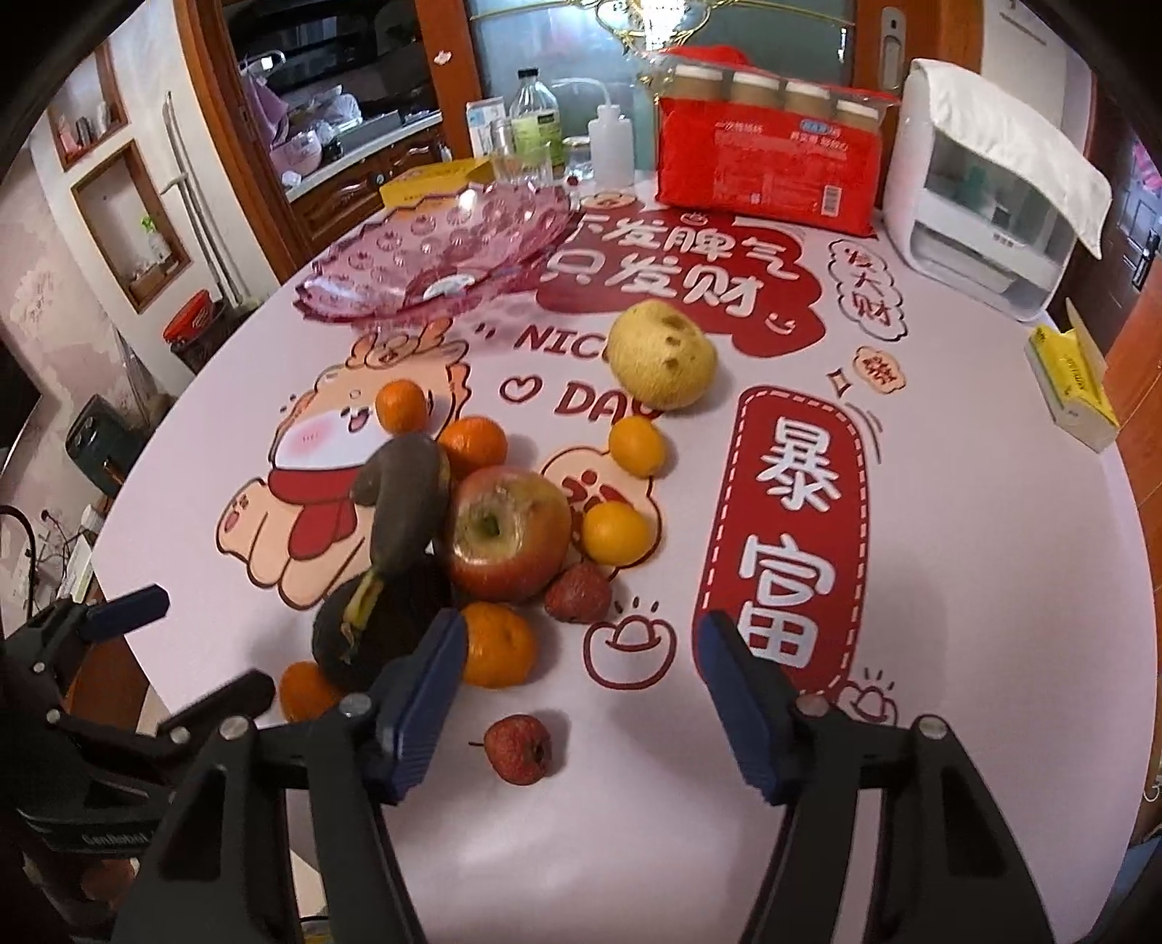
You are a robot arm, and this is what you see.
the red apple @ x=510, y=529 breadth (millimeters) = 54
the red package @ x=724, y=155 compared to the red apple @ x=510, y=529, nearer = red apple
3D dist the red apple @ x=510, y=529 to the red package @ x=724, y=155 (millimeters) = 495
